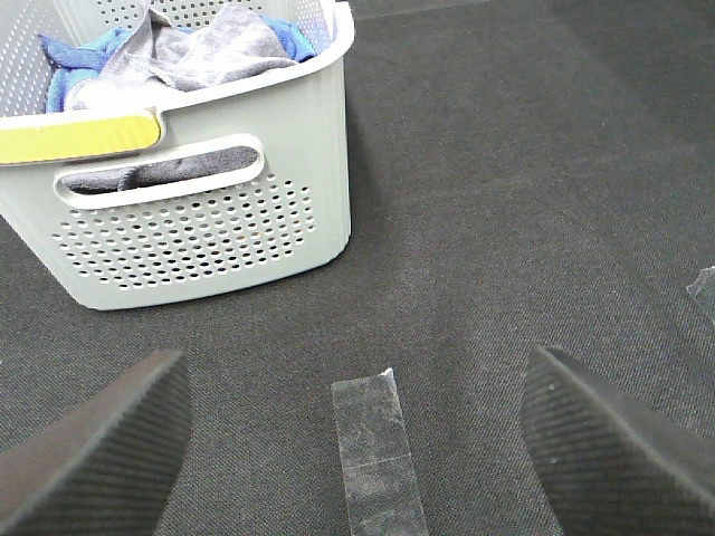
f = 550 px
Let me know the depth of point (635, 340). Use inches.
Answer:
Roughly 15.7 inches from the viewpoint.
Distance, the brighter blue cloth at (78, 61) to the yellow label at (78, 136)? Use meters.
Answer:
Around 0.276 meters.
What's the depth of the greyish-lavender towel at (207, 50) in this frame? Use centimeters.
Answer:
Looks like 51.2 centimeters.
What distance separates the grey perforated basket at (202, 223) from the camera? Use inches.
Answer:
Looks like 14.7 inches.
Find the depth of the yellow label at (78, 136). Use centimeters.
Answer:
About 29.1 centimeters.
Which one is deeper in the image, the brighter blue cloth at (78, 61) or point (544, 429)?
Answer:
The brighter blue cloth at (78, 61) is more distant.
